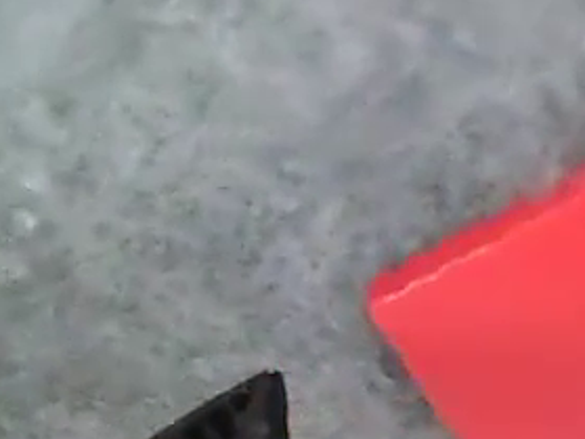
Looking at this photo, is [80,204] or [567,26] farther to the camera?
[80,204]

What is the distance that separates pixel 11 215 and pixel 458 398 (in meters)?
0.073

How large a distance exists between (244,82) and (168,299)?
37 mm

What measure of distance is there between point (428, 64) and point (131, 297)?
59mm

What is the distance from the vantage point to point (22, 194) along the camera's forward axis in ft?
0.475

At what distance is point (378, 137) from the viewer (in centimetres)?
13.3

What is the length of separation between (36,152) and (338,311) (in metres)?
0.050

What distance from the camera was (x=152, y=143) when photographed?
0.455ft

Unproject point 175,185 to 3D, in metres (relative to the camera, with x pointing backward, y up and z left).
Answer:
(-0.141, 0.005, 0.017)

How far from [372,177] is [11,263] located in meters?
0.058

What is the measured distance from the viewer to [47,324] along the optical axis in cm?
15.3

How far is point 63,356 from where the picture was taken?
0.509 feet

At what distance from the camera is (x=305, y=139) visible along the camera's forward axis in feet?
0.442

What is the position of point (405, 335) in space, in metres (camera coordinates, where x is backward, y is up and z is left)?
(-0.140, -0.017, -0.017)

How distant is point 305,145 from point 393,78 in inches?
0.63

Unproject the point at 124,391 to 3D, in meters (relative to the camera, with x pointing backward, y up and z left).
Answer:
(-0.157, -0.028, 0.027)

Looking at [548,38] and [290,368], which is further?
[290,368]

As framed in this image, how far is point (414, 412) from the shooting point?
151 millimetres

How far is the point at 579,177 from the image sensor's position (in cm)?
13.1

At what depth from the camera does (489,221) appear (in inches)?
5.32
